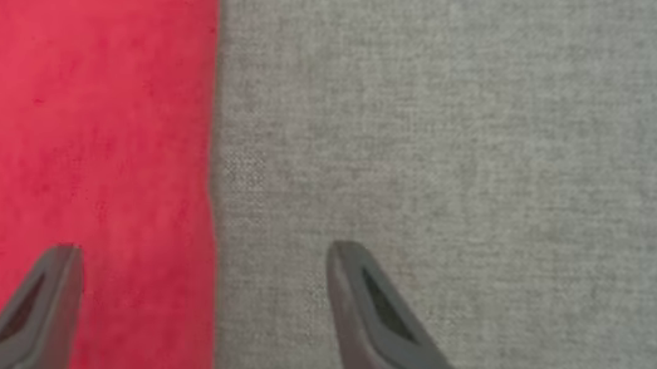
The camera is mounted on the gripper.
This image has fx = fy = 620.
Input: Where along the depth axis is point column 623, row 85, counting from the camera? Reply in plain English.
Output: 14.7 centimeters, roughly.
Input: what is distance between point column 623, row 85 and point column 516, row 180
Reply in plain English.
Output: roughly 3.1 centimeters
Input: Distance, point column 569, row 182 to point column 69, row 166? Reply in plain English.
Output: ~10.7 centimeters
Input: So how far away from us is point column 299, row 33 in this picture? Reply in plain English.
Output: 14.7 centimeters or so.
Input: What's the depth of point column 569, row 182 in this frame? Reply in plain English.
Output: It's 14.2 centimeters away.
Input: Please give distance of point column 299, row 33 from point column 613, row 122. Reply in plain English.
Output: Straight line: 7.1 centimeters.
